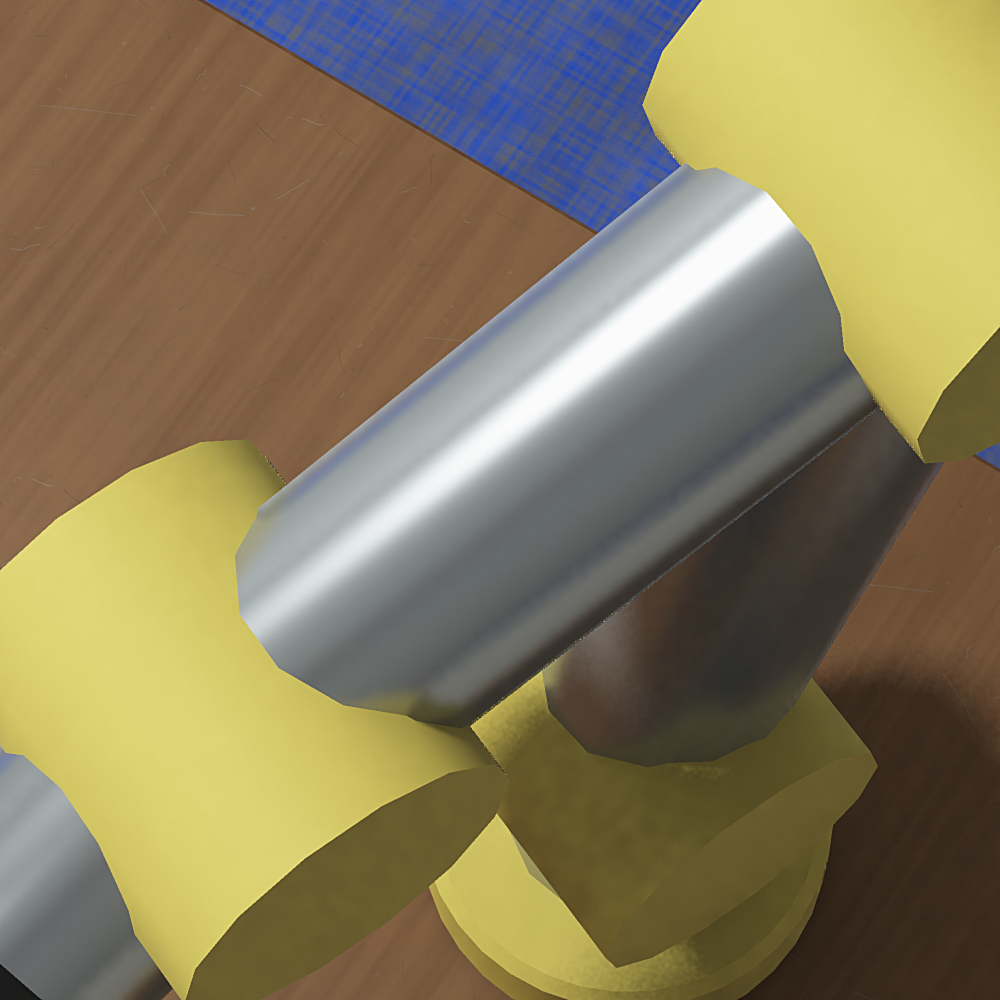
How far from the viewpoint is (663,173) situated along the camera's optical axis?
6.678 ft

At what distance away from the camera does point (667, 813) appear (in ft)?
3.653

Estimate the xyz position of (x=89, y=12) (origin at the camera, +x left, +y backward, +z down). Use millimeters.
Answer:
(136, -1379, -161)

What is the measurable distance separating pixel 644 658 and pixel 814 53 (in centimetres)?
22.1

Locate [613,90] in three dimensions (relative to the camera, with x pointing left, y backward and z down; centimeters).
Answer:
(-5.6, -205.2, -20.2)

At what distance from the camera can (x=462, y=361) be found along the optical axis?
0.961 metres

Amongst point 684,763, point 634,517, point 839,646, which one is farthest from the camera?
point 839,646

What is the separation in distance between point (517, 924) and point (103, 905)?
0.881ft

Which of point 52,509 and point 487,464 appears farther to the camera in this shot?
point 52,509

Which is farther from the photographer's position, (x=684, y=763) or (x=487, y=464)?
(x=684, y=763)

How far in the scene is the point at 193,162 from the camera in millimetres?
1358

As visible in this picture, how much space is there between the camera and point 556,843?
3.720ft

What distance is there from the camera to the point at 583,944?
1.224 meters

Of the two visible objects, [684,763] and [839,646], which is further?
[839,646]

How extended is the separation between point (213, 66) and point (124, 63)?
0.096ft

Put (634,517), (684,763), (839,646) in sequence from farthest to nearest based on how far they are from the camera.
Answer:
(839,646) → (684,763) → (634,517)

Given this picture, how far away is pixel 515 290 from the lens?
4.400 ft

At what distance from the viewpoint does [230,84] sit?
1369mm

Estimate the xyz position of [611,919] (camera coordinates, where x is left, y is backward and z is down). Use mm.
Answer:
(-30, -1127, 114)

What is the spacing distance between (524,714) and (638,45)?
3.194 ft

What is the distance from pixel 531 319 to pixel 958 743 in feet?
1.241

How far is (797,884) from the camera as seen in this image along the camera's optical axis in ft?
4.038

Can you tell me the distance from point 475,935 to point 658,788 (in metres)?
0.134
